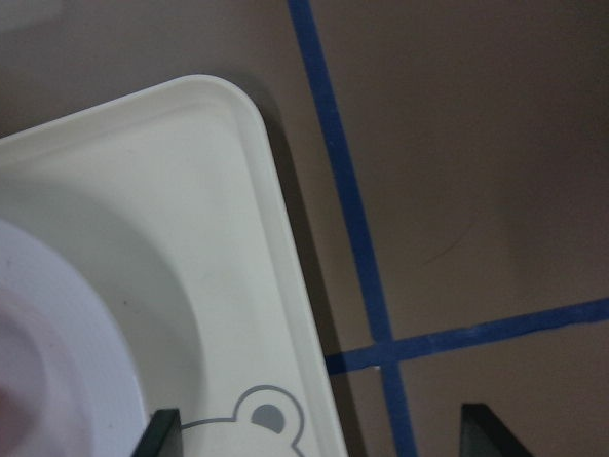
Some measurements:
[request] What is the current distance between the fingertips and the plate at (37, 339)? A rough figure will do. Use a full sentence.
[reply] The distance separating the plate at (37, 339) from the fingertips is 17 cm.
